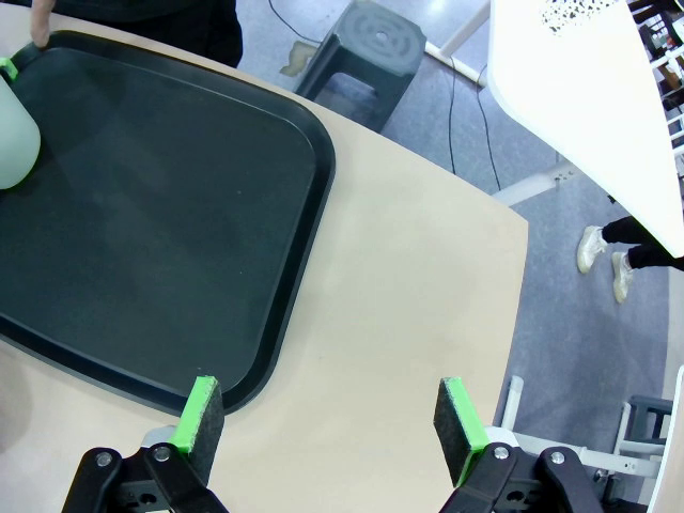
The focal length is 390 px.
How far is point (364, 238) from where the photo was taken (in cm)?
32.9

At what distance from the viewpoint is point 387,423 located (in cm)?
30.8

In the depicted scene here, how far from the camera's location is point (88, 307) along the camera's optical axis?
0.241 meters

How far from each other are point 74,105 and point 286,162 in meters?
0.202

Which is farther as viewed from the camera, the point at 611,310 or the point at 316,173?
the point at 611,310

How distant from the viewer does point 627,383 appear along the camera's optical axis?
161.8 centimetres

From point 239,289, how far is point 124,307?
90 millimetres

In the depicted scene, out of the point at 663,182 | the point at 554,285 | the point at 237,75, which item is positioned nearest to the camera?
the point at 237,75

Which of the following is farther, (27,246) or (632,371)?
(632,371)

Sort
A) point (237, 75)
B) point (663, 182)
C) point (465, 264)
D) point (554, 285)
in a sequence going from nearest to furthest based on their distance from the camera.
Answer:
point (237, 75) → point (465, 264) → point (663, 182) → point (554, 285)

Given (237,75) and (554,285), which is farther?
(554,285)

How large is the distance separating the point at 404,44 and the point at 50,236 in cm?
103.2

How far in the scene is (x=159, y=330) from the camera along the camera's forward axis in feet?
0.844

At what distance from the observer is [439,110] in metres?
1.469

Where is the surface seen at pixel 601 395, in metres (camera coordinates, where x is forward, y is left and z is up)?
(1.521, -1.264, -0.641)

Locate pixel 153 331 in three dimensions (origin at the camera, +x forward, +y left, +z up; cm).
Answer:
(25.5, 13.9, -4.8)

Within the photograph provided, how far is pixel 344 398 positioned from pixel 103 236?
22.9cm

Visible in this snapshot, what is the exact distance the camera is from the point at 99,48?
0.265m

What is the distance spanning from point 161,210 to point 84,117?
0.384ft

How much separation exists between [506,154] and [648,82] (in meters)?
0.880

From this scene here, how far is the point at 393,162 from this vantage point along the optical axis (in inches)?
13.91

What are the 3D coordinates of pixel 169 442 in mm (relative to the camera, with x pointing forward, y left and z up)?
(92, 49, -50)

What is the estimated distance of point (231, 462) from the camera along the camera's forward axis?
0.854 feet
